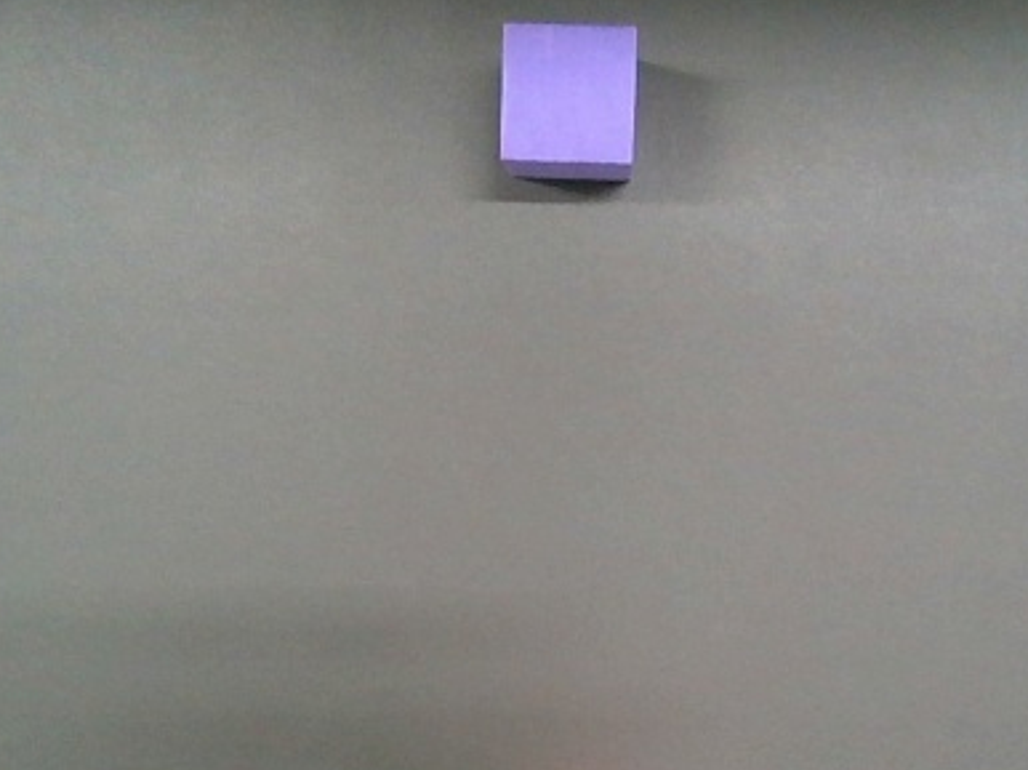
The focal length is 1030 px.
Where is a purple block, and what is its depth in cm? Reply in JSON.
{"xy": [571, 75], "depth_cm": 47.1}
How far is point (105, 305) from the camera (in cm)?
54.9
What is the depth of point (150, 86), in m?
0.528
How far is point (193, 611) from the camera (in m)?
0.580
